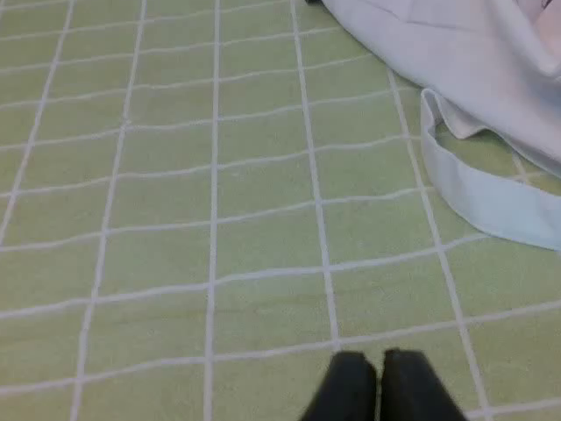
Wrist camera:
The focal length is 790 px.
Operator: Which object, pixel 273,70 or pixel 286,245, has more distance to the camera?
A: pixel 273,70 B: pixel 286,245
Robot: A: pixel 273,70
Operator: From this vantage point, how far off is pixel 337,196?
A: 0.618 meters B: 0.354 meters
Robot: B: 0.354 meters
Operator: Report the depth value at pixel 202,102.
A: 0.423 meters B: 0.210 meters
Robot: A: 0.423 meters
Operator: Can you tell how far pixel 313,167 is from the camera?
A: 0.212 meters B: 0.372 meters C: 0.652 meters D: 0.121 meters
Robot: B: 0.372 meters
Operator: How far is pixel 28,408 from where the picture was taken?
A: 0.492 meters B: 0.290 meters
Robot: B: 0.290 meters
Operator: Distance of pixel 195,236 from the lens?
A: 0.496 meters B: 0.709 meters C: 0.347 meters D: 0.243 meters
Robot: C: 0.347 meters
Operator: How far would I have to move to get from pixel 202,102 to pixel 195,236 in a straight line?
A: 0.062 meters B: 0.038 meters C: 0.103 meters D: 0.170 meters
Robot: C: 0.103 meters
